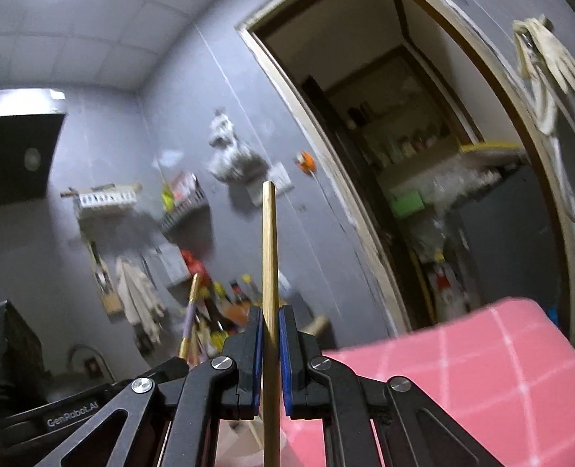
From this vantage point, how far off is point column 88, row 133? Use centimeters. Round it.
91 cm.
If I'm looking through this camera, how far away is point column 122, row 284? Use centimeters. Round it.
80 cm.
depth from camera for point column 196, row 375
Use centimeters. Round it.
7 cm.
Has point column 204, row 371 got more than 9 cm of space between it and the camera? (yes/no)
No.
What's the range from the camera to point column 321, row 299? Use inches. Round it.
35 in.
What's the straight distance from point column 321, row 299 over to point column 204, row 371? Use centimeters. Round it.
84 cm.
